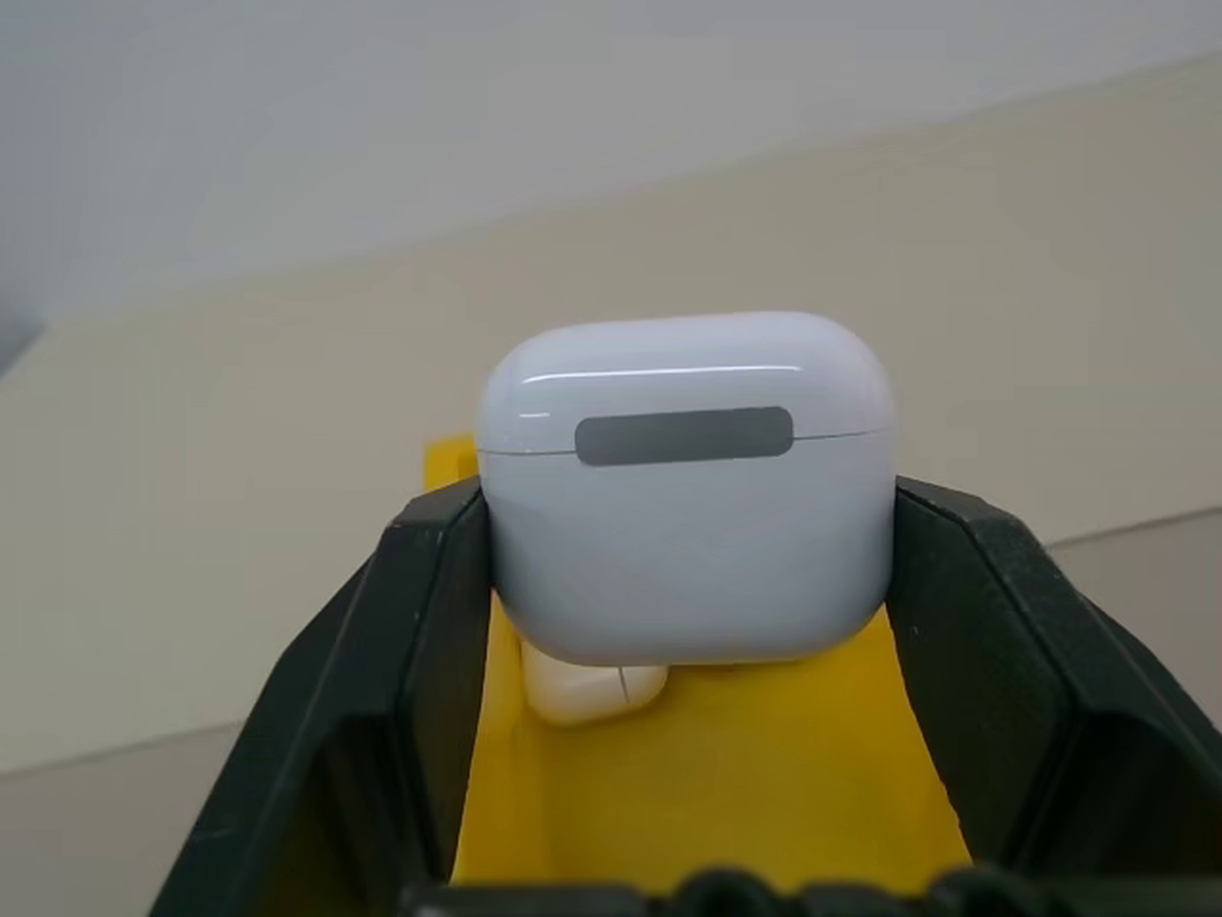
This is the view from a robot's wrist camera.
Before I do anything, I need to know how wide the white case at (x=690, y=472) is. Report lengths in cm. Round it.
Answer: 5
